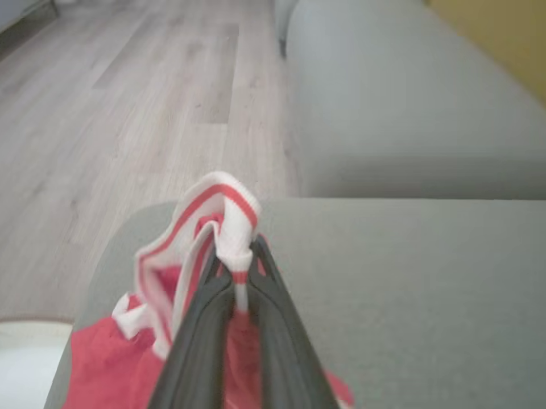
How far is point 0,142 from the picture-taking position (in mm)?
1045

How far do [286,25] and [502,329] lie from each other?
1.583 meters

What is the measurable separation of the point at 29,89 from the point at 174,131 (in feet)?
3.149

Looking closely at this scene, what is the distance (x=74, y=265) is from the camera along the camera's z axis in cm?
72.5

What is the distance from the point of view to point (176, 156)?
104.5 centimetres

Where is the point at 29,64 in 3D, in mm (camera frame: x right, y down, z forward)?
(-1483, -870, 1517)

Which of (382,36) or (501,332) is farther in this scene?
(382,36)

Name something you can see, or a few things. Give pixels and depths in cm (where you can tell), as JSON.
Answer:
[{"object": "garment", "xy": [222, 210]}, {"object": "wooden floor", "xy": [46, 142], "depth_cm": 105.8}]

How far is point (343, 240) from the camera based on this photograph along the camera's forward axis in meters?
0.398

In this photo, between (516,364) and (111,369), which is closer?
(111,369)

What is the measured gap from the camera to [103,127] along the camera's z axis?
1142 millimetres

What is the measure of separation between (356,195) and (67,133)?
47.41 inches

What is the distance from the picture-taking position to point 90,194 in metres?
0.896

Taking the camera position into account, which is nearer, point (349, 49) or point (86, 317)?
point (86, 317)

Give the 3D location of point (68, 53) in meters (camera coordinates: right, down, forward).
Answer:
(-1.299, -0.976, 1.626)

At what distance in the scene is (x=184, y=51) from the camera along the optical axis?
1664 mm

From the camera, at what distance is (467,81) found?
0.748m

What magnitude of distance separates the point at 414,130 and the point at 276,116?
2.440ft
